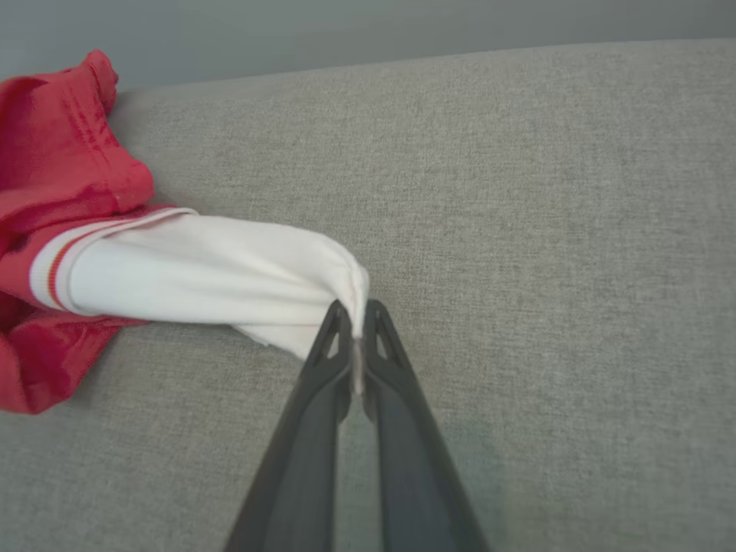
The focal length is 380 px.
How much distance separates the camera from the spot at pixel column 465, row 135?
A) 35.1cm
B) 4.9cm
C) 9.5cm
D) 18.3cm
D) 18.3cm
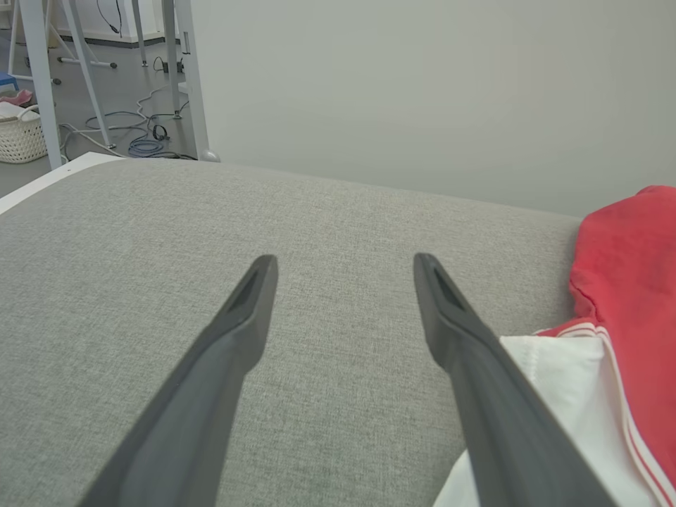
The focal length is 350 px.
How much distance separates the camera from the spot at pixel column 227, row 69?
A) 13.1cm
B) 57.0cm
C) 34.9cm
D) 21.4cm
B) 57.0cm
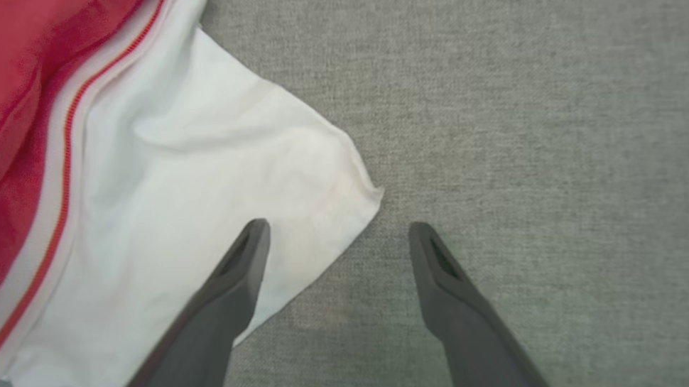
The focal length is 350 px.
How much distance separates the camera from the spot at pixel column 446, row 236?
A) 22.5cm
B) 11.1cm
B) 11.1cm
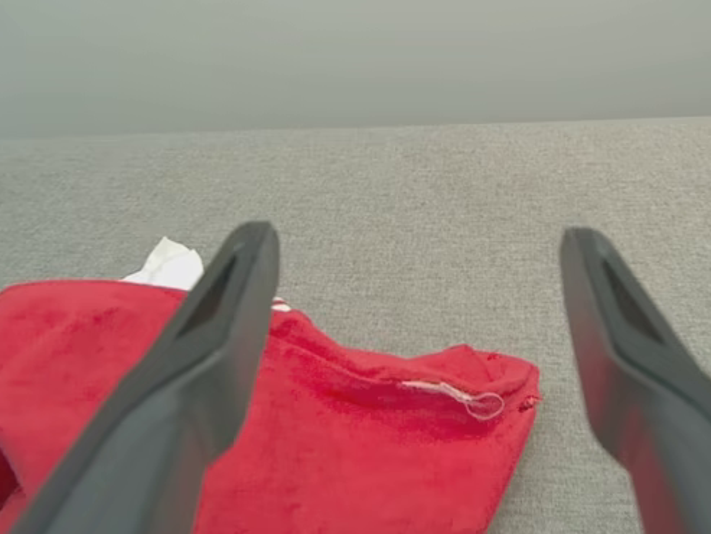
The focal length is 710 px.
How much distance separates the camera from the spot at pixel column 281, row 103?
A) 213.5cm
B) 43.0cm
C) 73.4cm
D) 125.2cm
C) 73.4cm
